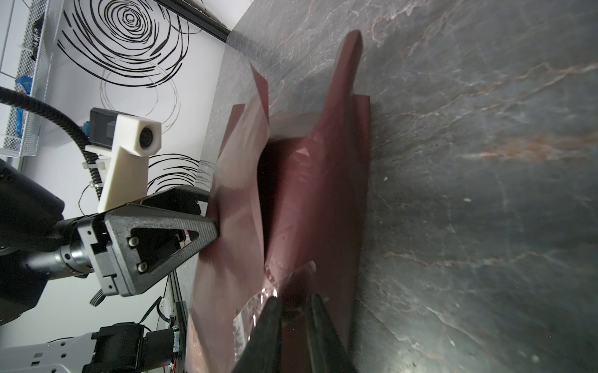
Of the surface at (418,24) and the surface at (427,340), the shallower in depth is the surface at (427,340).
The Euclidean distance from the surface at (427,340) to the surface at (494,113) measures 115 mm.
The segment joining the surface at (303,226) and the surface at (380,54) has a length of 152 mm.
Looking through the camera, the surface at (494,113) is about 105 mm away.
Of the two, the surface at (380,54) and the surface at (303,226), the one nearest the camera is the surface at (303,226).
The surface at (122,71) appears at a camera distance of 583 mm.
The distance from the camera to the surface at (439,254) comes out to 113 mm.
